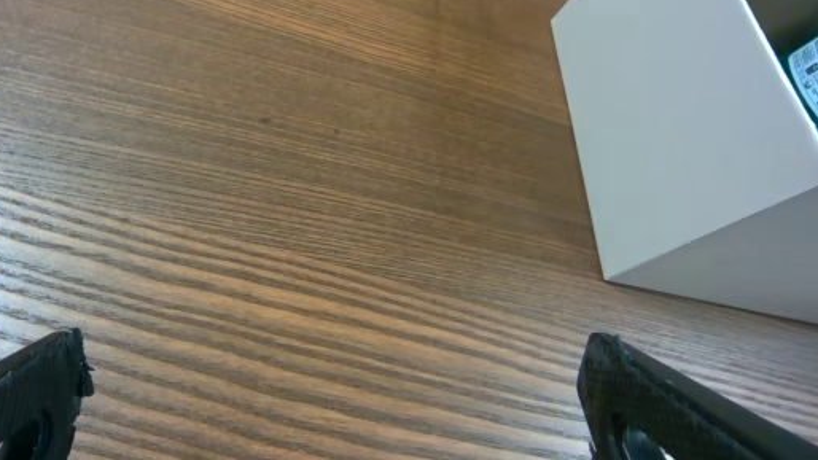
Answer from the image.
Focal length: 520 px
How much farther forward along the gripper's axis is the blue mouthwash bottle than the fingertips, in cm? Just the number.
23.2

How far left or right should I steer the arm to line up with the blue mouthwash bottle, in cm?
right by 28.6

